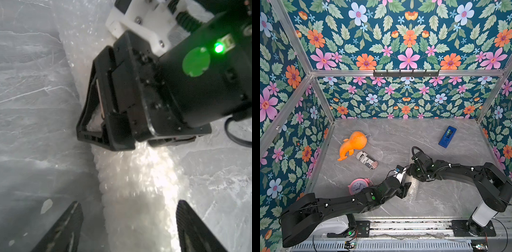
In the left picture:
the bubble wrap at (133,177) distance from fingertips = 3.3 cm
